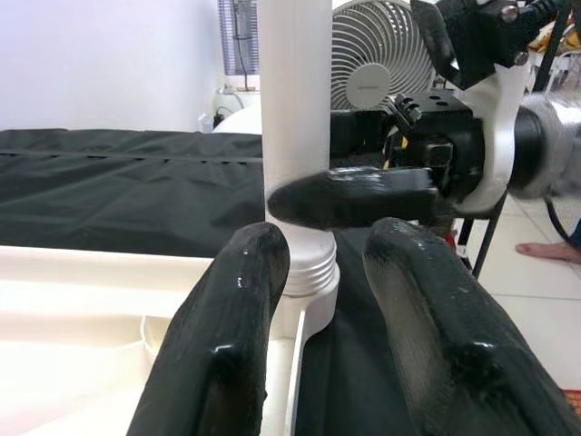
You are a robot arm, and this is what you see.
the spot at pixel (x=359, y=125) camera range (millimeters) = 210
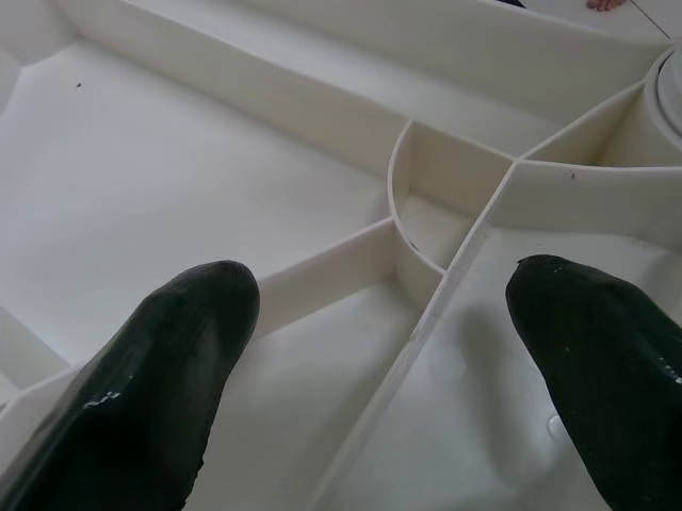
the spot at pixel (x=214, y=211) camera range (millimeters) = 152
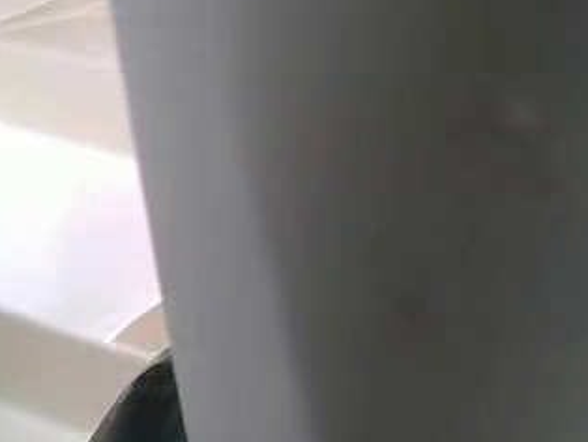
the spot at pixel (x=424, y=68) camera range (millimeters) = 49
